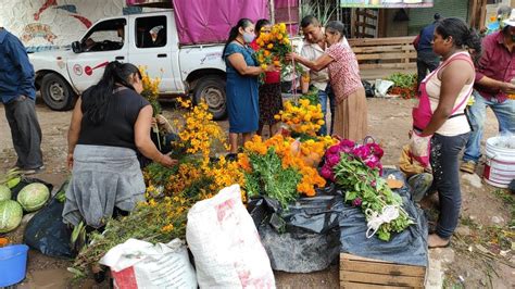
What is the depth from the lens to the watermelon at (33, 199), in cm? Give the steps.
Opposite edges: (21, 207), (47, 186)
Real size across the line of sight: about 33.4 cm
Size in the image = sqrt((47 - 21)^2 + (207 - 186)^2) = 33 px
Focal length: about 380 px
Distance = focal length * real size / size in the image = 380 * 33.4 / 33 = 384.6 cm
